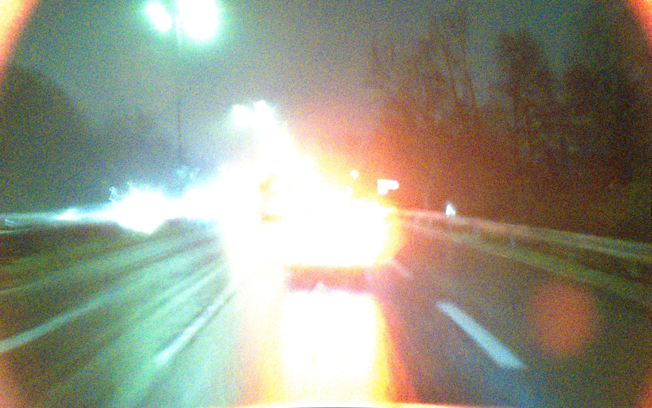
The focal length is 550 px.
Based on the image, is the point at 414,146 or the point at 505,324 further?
the point at 414,146

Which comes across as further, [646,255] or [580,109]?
[580,109]

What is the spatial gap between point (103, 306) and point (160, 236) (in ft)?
42.7

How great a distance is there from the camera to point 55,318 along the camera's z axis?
22.1 ft

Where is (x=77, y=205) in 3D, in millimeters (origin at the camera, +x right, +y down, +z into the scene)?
(-17308, 293, 37414)

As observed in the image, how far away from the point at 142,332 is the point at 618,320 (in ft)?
19.6

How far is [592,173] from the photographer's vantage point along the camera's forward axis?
21.3 metres

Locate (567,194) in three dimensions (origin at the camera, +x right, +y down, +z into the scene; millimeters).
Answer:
(9461, -238, 21994)

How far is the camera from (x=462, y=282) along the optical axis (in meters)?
10.2

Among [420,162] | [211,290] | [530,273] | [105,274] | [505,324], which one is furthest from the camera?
[420,162]

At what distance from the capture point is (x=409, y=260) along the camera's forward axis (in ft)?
44.0

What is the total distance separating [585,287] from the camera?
986 centimetres

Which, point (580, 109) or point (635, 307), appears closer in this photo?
point (635, 307)

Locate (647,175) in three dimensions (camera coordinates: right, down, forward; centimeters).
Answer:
(777, -58, 1348)

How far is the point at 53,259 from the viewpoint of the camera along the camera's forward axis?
1214 cm

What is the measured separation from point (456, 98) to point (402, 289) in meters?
29.8

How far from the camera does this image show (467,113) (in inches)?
1364

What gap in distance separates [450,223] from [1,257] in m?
18.1

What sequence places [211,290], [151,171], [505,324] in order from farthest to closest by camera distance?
[151,171], [211,290], [505,324]

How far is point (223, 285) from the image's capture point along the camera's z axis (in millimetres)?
9404

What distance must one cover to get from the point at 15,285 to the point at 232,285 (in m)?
3.53

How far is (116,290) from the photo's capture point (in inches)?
348

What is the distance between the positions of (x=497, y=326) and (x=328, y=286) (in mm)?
3517
